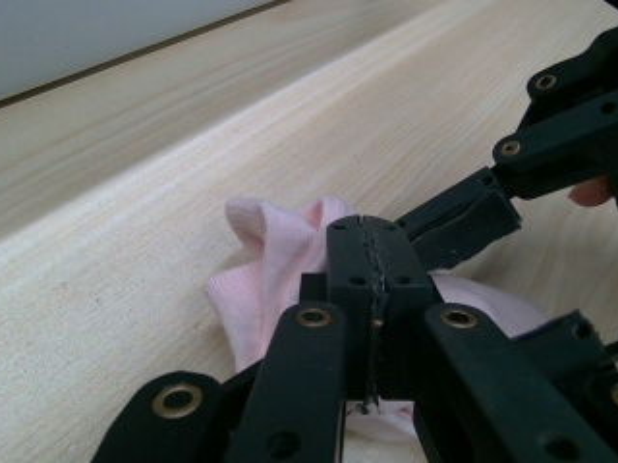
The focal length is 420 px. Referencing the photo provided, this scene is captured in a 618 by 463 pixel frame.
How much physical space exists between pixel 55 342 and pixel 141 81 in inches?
3.94

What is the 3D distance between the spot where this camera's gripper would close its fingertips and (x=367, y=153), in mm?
73

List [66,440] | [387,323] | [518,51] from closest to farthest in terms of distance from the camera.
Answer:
[387,323] < [66,440] < [518,51]

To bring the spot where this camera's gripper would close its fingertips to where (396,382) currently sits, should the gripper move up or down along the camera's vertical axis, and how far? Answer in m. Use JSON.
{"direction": "down", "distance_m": 0.017}

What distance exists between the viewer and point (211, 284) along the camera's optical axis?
4.73 inches

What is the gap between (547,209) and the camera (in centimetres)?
18.6

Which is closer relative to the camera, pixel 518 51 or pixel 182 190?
pixel 182 190

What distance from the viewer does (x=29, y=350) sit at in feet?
0.34

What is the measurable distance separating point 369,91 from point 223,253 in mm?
111

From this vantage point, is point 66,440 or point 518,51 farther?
point 518,51

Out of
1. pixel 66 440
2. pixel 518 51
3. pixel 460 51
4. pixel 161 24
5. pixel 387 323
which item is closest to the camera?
pixel 387 323

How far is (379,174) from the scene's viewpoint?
16.8cm

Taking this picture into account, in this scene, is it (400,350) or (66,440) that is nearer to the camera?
(400,350)

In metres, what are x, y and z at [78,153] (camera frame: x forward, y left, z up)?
(0.138, 0.074, 0.025)

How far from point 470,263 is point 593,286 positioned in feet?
0.19

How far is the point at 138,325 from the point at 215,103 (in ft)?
0.30

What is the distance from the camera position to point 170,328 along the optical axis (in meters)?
0.12

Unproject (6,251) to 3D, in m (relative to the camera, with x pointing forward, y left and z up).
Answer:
(0.116, 0.082, -0.006)

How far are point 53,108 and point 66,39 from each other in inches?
0.91

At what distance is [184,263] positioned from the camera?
0.13 meters

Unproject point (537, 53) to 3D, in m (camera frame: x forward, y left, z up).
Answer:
(0.265, -0.149, 0.116)

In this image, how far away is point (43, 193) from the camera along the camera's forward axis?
127 millimetres

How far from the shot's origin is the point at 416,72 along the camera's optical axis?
0.705ft

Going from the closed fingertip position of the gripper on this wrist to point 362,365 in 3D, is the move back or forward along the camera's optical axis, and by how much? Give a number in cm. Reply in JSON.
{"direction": "back", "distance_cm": 4.7}

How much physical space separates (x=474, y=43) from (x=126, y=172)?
0.709 feet

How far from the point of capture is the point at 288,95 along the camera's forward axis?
17.9 centimetres

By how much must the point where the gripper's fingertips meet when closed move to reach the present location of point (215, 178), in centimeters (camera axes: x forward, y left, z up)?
(3.3, 4.6, 2.6)
